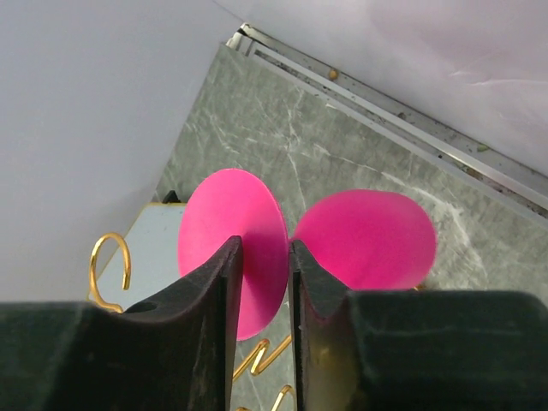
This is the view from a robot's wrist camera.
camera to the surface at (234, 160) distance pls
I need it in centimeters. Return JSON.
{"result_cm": 57.4}
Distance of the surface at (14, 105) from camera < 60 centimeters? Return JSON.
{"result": true}
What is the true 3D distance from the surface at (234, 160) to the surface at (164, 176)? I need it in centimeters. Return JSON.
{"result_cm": 19.5}
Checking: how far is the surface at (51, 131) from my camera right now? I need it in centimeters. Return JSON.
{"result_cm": 50.1}
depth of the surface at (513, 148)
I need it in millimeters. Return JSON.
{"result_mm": 315}
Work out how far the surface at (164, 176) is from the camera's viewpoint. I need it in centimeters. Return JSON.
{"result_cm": 68.7}
